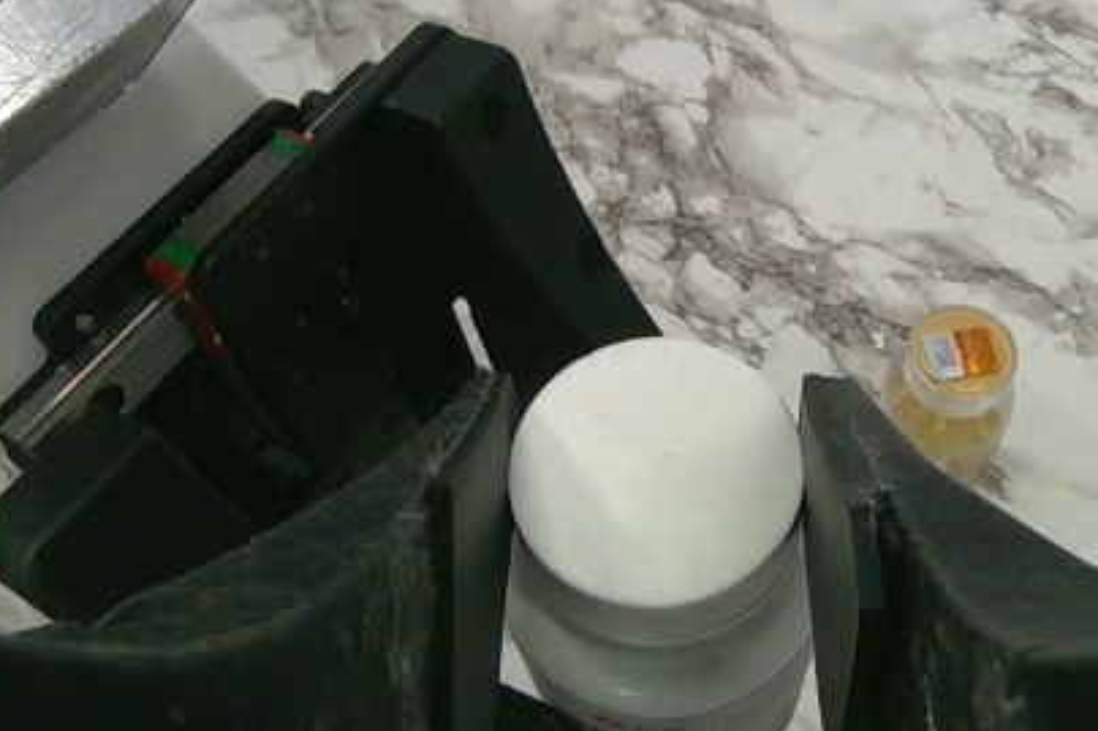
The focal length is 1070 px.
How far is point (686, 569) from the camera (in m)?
0.131
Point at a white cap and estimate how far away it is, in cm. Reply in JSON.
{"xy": [656, 471], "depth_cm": 13.8}
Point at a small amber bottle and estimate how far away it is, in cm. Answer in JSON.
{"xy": [952, 376], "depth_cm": 38.1}
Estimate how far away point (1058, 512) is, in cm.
45.0
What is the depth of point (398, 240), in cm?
18.0
